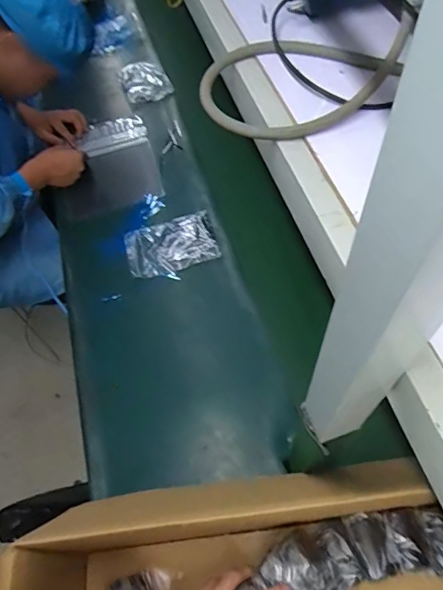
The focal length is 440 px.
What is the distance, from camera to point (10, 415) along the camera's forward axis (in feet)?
5.073

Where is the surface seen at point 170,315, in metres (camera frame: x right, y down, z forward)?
(-0.101, 0.041, 0.875)

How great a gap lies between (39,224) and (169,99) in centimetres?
47.0

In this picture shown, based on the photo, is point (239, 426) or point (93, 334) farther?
point (93, 334)

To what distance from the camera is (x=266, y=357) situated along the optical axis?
31.05 inches

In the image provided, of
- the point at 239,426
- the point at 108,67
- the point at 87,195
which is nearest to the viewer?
the point at 239,426

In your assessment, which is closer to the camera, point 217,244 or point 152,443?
point 152,443

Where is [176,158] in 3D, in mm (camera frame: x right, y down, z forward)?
(-110, -332, 1085)

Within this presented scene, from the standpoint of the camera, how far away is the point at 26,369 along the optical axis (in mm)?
1652

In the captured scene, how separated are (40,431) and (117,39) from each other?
125.3 centimetres

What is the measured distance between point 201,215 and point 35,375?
1035mm

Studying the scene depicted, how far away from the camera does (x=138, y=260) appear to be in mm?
920

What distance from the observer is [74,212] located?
1.010m

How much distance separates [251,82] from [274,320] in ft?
1.428

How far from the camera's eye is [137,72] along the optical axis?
4.079 feet

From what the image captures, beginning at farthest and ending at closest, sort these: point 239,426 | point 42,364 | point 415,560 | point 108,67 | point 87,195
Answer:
1. point 42,364
2. point 108,67
3. point 87,195
4. point 239,426
5. point 415,560

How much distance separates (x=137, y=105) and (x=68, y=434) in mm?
1041

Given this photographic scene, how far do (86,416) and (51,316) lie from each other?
994mm

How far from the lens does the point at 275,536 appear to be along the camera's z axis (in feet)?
1.993

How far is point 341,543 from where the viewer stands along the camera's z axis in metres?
0.556

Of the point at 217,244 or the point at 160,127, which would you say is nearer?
the point at 217,244

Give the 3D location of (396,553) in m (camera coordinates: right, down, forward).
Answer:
(0.213, 0.315, 0.541)

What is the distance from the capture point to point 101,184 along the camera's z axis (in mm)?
1063
